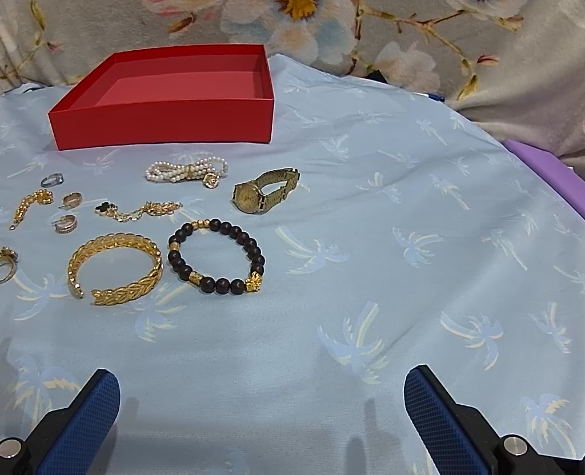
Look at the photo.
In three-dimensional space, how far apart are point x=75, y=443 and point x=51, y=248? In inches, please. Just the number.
7.0
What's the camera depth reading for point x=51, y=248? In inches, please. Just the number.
7.9
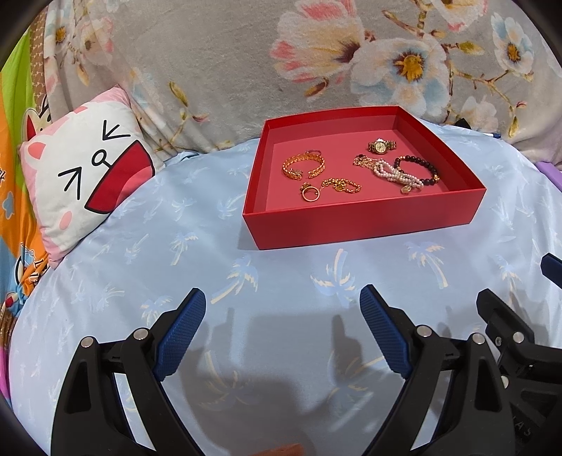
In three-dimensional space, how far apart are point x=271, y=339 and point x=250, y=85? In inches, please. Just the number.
16.8
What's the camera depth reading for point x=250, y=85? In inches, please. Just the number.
14.1
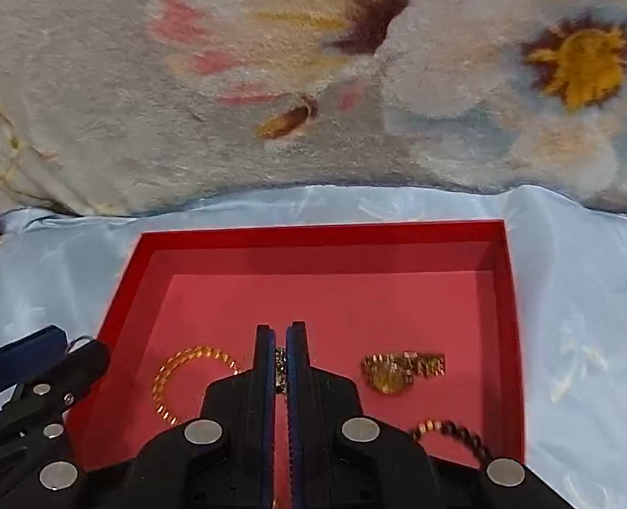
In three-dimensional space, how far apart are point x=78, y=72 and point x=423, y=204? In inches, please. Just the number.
11.1
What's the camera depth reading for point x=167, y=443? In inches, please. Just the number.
2.9
